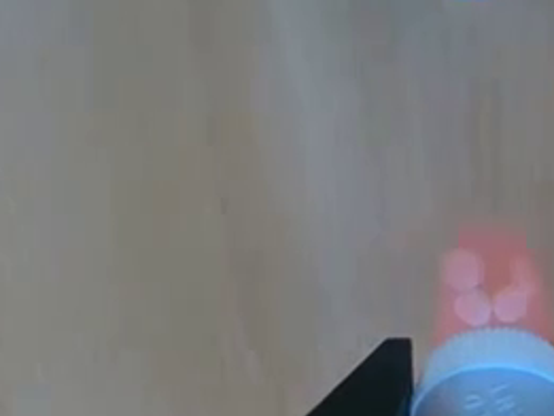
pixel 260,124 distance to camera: 17.2 cm
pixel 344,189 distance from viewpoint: 16.4 cm
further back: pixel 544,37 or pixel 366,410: Pixel 544,37
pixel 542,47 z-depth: 15.5 cm
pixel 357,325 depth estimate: 16.5 cm
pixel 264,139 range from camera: 17.1 cm
